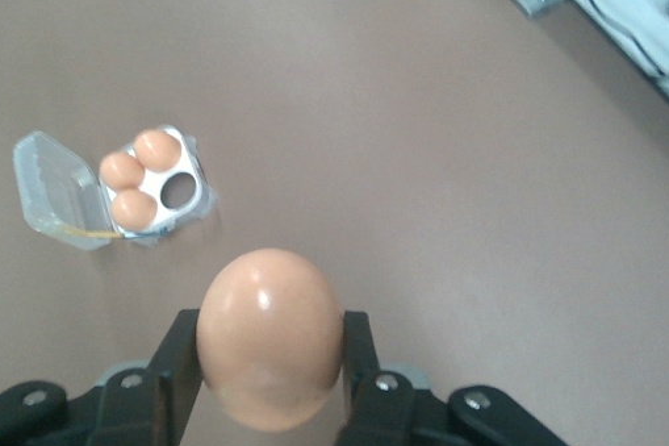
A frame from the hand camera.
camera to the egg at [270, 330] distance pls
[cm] 13.1 cm
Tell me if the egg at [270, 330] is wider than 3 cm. yes
